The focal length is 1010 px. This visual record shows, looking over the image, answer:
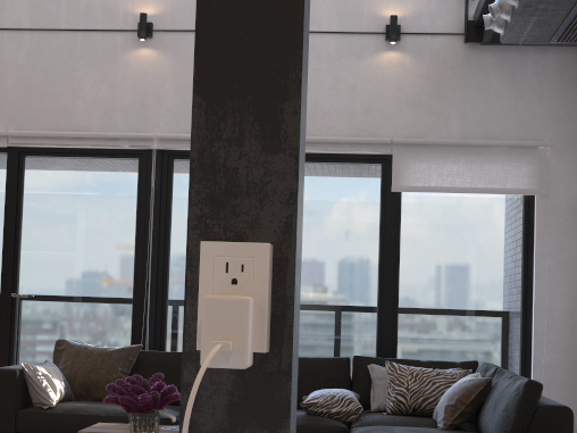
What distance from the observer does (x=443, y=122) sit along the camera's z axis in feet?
22.4

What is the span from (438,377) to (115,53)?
3161mm

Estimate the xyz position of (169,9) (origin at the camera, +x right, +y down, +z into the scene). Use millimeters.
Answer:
(-824, -1431, 7032)

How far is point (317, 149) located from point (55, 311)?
7.01 feet

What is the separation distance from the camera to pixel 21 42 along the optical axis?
23.2 feet

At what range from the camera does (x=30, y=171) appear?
707 cm

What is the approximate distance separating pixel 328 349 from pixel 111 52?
8.34 feet

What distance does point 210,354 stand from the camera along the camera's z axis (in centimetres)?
77

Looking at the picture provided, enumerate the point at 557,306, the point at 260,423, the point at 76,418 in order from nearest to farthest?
1. the point at 260,423
2. the point at 76,418
3. the point at 557,306

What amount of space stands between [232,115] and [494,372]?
478 cm

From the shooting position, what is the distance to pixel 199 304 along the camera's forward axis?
2.87 feet

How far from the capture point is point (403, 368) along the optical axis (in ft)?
19.4

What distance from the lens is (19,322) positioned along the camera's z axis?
22.9 feet

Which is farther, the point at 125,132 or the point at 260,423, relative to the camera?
the point at 125,132

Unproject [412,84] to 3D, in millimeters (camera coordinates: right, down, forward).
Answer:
(839, -888, 6865)

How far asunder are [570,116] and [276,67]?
20.2 ft

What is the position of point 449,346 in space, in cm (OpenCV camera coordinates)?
(108, 87, 676)

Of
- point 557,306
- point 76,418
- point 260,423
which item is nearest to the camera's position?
point 260,423

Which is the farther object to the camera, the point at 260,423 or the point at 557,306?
the point at 557,306

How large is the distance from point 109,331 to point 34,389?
1276mm

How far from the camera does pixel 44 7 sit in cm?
709

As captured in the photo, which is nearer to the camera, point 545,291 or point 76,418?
point 76,418

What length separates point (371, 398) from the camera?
19.7 ft
